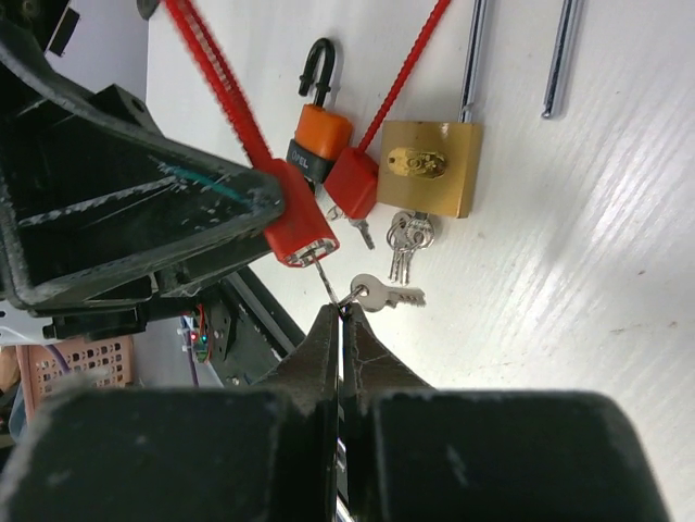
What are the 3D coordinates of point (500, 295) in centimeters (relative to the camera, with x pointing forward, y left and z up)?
(20.5, -7.4, -1.6)

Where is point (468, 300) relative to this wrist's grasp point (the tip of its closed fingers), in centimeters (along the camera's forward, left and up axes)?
(7.0, -6.5, -0.3)

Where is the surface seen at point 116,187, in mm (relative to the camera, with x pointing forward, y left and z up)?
(137, 75, 24)

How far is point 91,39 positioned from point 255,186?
24.03 inches

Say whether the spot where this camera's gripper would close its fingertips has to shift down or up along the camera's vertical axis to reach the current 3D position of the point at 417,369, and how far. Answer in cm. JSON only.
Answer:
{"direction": "down", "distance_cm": 4.7}

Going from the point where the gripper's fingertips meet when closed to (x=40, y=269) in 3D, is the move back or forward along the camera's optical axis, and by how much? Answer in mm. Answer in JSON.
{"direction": "back", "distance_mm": 22}

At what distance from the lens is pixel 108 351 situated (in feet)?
2.573

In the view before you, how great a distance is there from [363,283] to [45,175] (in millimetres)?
114

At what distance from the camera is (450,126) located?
199mm

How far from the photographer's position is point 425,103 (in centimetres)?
22.6

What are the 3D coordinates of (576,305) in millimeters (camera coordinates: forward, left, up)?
(178, -97, -18)

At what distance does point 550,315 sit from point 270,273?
0.819ft

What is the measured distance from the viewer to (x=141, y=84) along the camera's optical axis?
0.629 meters

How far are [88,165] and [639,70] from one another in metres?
0.195

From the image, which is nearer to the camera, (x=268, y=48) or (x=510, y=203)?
(x=510, y=203)

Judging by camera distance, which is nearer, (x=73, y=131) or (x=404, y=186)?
(x=73, y=131)

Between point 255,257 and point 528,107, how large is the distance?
134 mm

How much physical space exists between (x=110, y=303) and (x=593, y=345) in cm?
19.5

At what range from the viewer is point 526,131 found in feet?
0.609

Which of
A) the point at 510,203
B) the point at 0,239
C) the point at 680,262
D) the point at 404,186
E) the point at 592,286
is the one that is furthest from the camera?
the point at 404,186

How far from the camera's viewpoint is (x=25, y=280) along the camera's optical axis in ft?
0.402

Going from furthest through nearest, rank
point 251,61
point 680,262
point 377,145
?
point 251,61 > point 377,145 > point 680,262

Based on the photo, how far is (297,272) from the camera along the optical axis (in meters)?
0.346

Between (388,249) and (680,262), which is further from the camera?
(388,249)

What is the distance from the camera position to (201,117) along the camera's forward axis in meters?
0.461

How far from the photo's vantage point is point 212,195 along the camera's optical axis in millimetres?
131

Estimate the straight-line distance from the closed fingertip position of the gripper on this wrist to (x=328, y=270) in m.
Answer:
0.162
